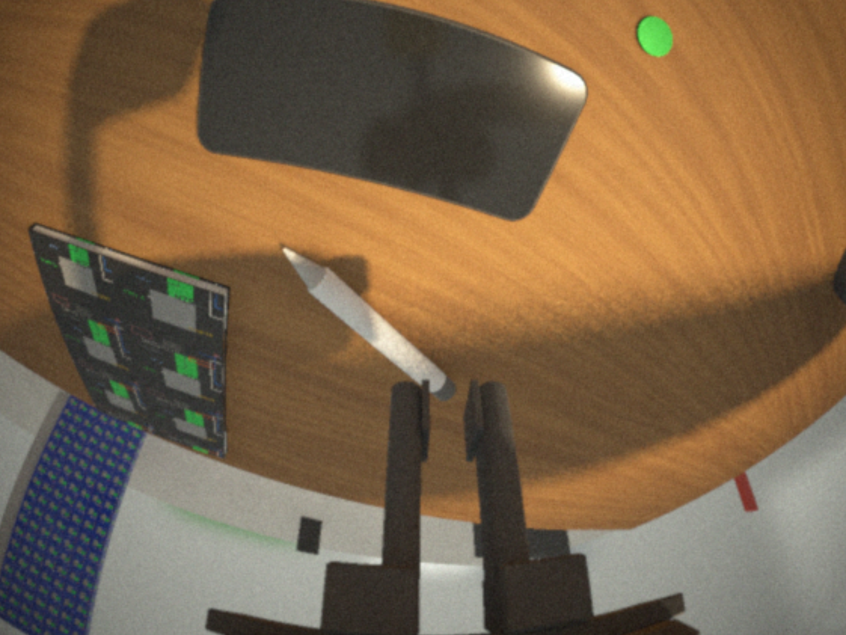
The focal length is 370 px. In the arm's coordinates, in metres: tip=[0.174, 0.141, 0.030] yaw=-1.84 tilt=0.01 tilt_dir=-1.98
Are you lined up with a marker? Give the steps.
Marker: pixel (371, 325)
Going straight down, the gripper lands at: (436, 247)
Gap right in the picture ≈ -0.034 m
Gap up in the picture ≈ -0.039 m
Picture right, in the arm's axes = (cos(yaw), sin(yaw)) = (cos(-1.84), sin(-1.84)) = (-0.266, -0.964)
Picture up, in the arm's axes = (-sin(yaw), cos(yaw)) = (0.964, -0.266)
Move = gap right × picture right + gap up × picture up = -0.034 × (-0.266, -0.964) + (-0.039) × (0.964, -0.266) = (-0.029, 0.043) m
Target = tip + move = (0.174, 0.141) + (-0.029, 0.043) = (0.145, 0.184) m
Distance to move = √((-0.029)² + 0.043²) = 0.052 m
Lined up (within 0.02 m)? 0.052 ≥ 0.02, so no
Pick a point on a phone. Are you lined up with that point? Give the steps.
Phone: pixel (383, 97)
Going straight down, the gripper lands at: (436, 247)
Gap right in the picture ≈ -0.023 m
Gap up in the picture ≈ 0.075 m
Picture right, in the arm's axes = (cos(yaw), sin(yaw)) = (cos(-1.84), sin(-1.84)) = (-0.266, -0.964)
Picture up, in the arm's axes = (-sin(yaw), cos(yaw)) = (0.964, -0.266)
Move = gap right × picture right + gap up × picture up = -0.023 × (-0.266, -0.964) + 0.075 × (0.964, -0.266) = (0.078, 0.002) m
Target = tip + move = (0.174, 0.141) + (0.078, 0.002) = (0.252, 0.143) m
Distance to move = √(0.078² + 0.002²) = 0.078 m
Lined up (within 0.02 m)? 0.078 ≥ 0.02, so no
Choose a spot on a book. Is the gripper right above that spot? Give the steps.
Book: pixel (141, 337)
Going straight down, the gripper lands at: (436, 247)
Gap right in the picture ≈ -0.205 m
Gap up in the picture ≈ -0.057 m
Picture right, in the arm's axes = (cos(yaw), sin(yaw)) = (cos(-1.84), sin(-1.84)) = (-0.266, -0.964)
Picture up, in the arm's axes = (-sin(yaw), cos(yaw)) = (0.964, -0.266)
Move = gap right × picture right + gap up × picture up = -0.205 × (-0.266, -0.964) + (-0.057) × (0.964, -0.266) = (0.000, 0.213) m
Target = tip + move = (0.174, 0.141) + (0.000, 0.213) = (0.174, 0.354) m
Distance to move = √(0.000² + 0.213²) = 0.213 m
Lined up (within 0.02 m)? 0.213 ≥ 0.02, so no
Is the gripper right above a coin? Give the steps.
Coin: pixel (655, 36)
Going straight down, the gripper lands at: (436, 247)
Gap right in the picture ≈ 0.089 m
Gap up in the picture ≈ 0.116 m
Picture right, in the arm's axes = (cos(yaw), sin(yaw)) = (cos(-1.84), sin(-1.84)) = (-0.266, -0.964)
Picture up, in the arm's axes = (-sin(yaw), cos(yaw)) = (0.964, -0.266)
Move = gap right × picture right + gap up × picture up = 0.089 × (-0.266, -0.964) + 0.116 × (0.964, -0.266) = (0.088, -0.117) m
Target = tip + move = (0.174, 0.141) + (0.088, -0.117) = (0.262, 0.024) m
Distance to move = √(0.088² + (-0.117)²) = 0.146 m
Lined up (within 0.02 m)? 0.146 ≥ 0.02, so no
